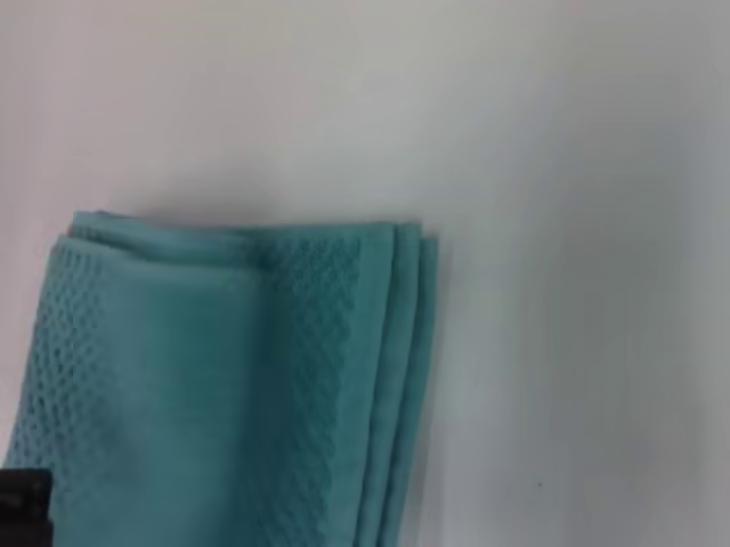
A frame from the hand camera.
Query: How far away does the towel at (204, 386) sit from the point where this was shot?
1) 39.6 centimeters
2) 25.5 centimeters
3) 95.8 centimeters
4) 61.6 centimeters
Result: 2
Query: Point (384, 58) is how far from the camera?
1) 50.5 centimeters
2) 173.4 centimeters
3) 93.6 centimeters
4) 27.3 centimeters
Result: 4
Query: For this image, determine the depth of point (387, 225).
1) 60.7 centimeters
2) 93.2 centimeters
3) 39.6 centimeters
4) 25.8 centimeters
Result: 4
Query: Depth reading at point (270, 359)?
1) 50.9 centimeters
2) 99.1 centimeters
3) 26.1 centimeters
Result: 3
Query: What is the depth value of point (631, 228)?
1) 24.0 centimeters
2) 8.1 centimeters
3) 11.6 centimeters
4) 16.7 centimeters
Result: 1
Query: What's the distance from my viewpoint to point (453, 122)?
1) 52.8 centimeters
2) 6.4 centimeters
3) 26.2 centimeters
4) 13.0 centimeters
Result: 3
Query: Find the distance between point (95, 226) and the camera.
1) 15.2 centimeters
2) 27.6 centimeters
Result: 2
